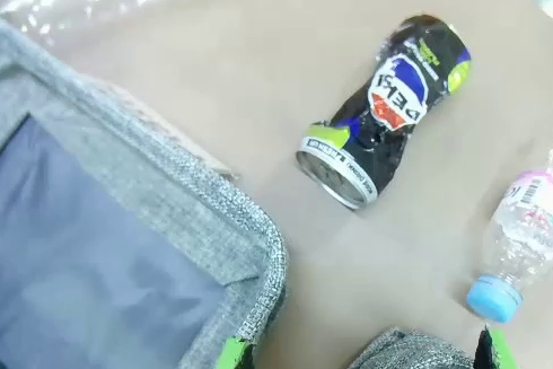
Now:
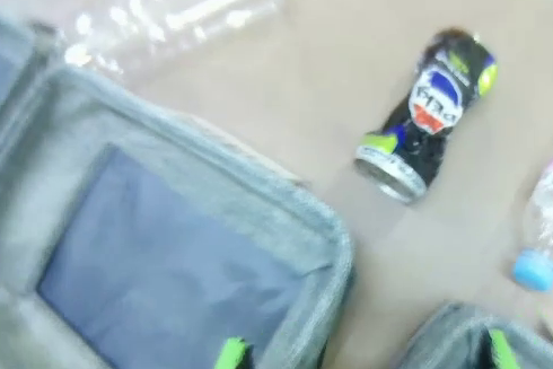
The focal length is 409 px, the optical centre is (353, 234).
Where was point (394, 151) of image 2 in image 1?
[344, 147]
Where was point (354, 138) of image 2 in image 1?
[299, 128]
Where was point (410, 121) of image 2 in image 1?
[367, 113]
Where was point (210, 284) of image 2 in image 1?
[117, 287]
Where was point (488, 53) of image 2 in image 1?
[463, 46]
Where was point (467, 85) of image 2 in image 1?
[436, 79]
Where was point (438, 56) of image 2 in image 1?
[407, 43]
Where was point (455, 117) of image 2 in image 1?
[418, 115]
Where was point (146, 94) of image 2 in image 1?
[72, 59]
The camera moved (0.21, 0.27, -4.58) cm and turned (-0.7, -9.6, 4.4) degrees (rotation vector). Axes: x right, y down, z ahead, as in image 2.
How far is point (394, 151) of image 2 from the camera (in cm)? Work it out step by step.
Same point in image 1: (344, 147)
Lens distortion: small
With the camera's turn undone = (344, 147) rotated by (0.7, 9.6, -4.4) degrees = (406, 139)
Disparity in x = 406 - 394 = 12 px
Pixels from centre = 406 - 353 = 53 px
Depth = (focal length * move right - pixels from centre * move ahead) / disparity = (409 * 0.21 - 53 * (-4.58)) / 12 = (85.89 - (-242.74)) / 12 = 328.63 / 12 = 27.4 cm
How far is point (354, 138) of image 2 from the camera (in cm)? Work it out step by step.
Same point in image 1: (299, 128)
Lens distortion: small
With the camera's turn undone = (299, 128) rotated by (0.7, 9.6, -4.4) degrees = (360, 126)
Disparity in y = 126 - 138 = -12 px
Pixels from centre = 126 - 234 = -108 px
Depth = (focal length * move down - pixels from centre * move ahead) / disparity = (409 * 0.27 - (-108) * (-4.58)) / (-12) = (110.43 - 494.64) / (-12) = -384.21 / (-12) = 32.0 cm
